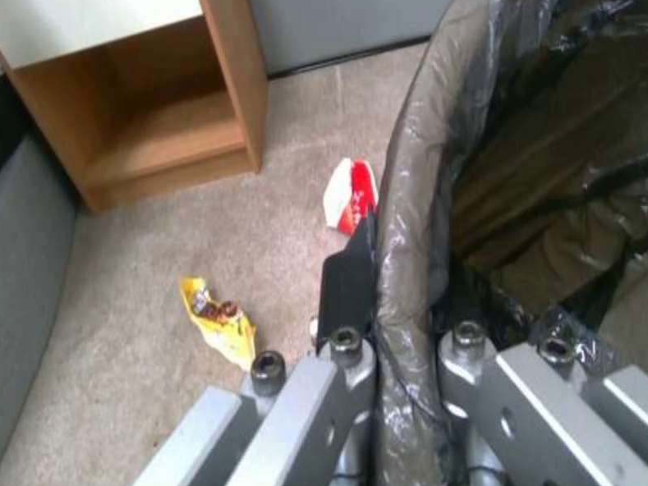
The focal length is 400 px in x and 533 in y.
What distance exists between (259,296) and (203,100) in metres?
0.48

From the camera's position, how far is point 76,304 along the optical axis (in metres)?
0.78

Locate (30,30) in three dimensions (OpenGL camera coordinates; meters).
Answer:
(-0.496, 0.271, -0.705)

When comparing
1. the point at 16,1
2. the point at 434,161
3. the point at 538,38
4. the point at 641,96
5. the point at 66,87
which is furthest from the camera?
the point at 66,87

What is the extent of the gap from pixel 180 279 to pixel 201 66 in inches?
19.34

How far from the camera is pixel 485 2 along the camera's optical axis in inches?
4.59

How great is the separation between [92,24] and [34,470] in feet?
1.76

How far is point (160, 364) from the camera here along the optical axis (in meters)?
0.67

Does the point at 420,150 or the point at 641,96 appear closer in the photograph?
the point at 420,150

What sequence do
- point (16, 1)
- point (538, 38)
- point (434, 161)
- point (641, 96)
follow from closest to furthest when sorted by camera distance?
point (434, 161)
point (538, 38)
point (641, 96)
point (16, 1)

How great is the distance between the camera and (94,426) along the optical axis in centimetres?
63.5

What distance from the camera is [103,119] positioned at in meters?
0.95

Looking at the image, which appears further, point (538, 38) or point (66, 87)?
point (66, 87)

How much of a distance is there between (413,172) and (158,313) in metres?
0.70

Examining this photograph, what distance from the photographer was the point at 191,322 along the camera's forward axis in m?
0.70

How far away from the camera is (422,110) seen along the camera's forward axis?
0.376ft

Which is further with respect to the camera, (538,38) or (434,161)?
(538,38)

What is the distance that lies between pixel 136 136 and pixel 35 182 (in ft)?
0.73

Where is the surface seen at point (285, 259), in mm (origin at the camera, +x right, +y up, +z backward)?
(-67, -22, -726)

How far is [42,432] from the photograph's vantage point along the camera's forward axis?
65.0 cm

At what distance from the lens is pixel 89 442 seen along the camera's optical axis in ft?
2.04

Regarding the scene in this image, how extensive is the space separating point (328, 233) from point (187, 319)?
26.7 cm

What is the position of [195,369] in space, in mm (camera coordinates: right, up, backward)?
(-200, -148, -651)
